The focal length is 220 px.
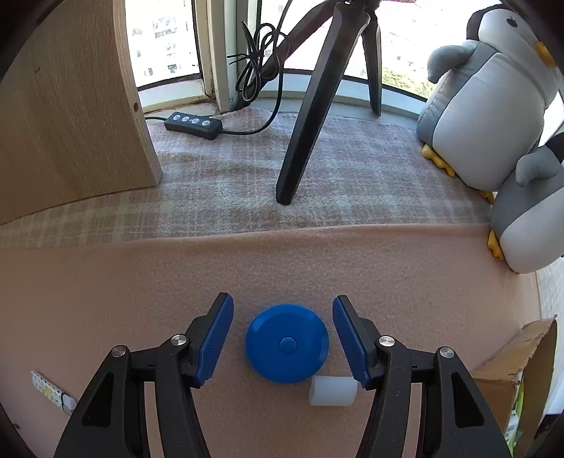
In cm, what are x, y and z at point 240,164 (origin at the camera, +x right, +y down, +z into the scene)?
(-3.7, -6.5, 17.7)

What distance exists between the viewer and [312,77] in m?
0.11

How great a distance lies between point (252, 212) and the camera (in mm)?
160

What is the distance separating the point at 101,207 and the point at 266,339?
0.622 feet

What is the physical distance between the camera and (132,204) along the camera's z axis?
15.5cm

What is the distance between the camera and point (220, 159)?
17.8cm

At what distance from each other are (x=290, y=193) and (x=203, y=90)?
179 millimetres

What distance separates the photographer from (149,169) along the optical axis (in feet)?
0.49

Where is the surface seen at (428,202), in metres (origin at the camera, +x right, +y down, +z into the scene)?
(0.148, -0.039, 0.183)

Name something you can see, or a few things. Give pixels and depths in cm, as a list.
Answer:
- round blue disc (286, 343): 11.4 cm
- pink felt mat (141, 281): 13.2 cm
- small white cylinder (332, 390): 10.6 cm

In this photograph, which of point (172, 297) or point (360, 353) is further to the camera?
point (172, 297)

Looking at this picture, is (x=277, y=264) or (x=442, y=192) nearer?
(x=277, y=264)

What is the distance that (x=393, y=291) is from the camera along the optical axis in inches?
5.67

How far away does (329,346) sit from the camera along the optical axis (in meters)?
0.13

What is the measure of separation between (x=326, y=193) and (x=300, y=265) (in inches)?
2.57

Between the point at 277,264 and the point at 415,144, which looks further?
the point at 415,144

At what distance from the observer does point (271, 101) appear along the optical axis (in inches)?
8.52

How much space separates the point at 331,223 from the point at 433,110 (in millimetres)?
208
